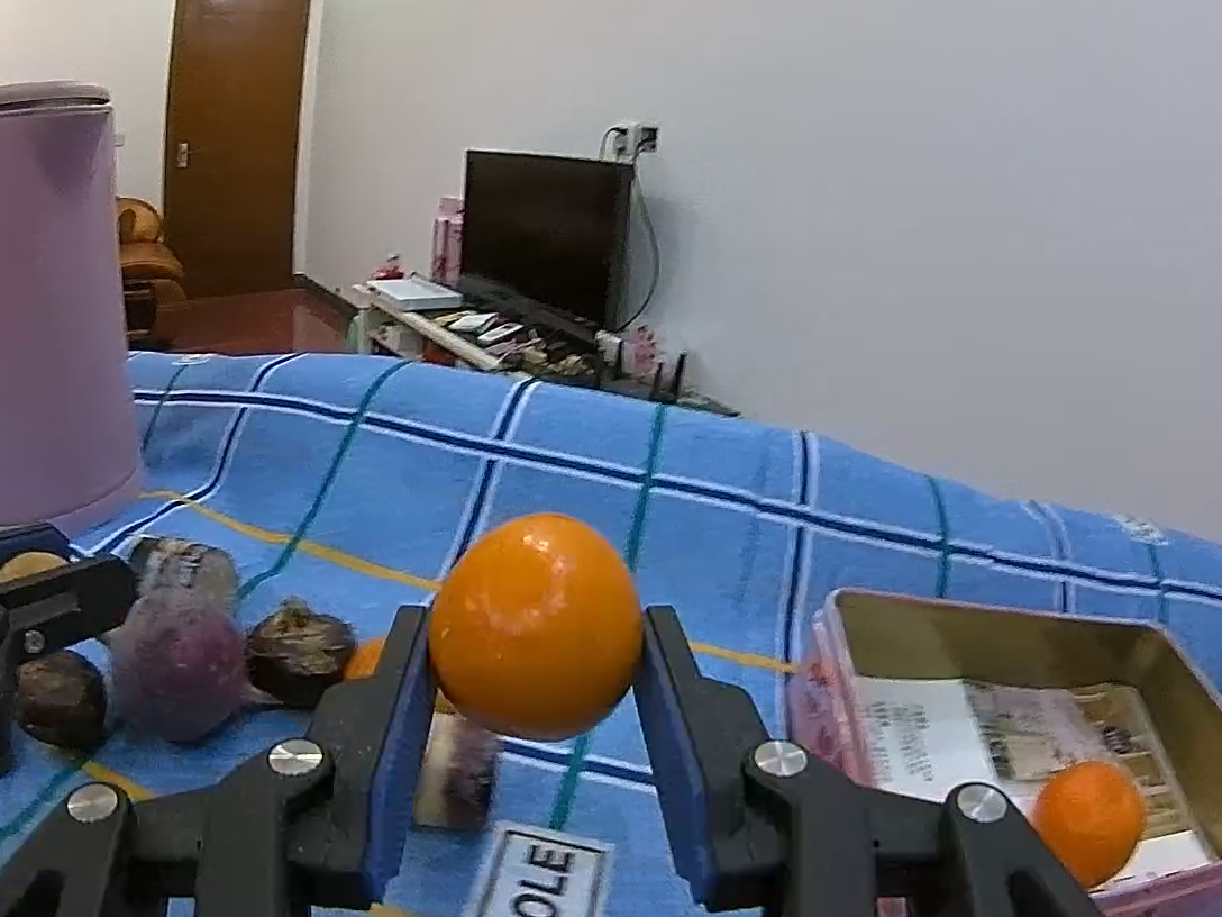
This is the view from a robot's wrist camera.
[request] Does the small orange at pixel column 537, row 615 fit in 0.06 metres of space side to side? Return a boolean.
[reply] True
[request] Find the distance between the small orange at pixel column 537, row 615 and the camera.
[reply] It's roughly 0.101 metres from the lens.
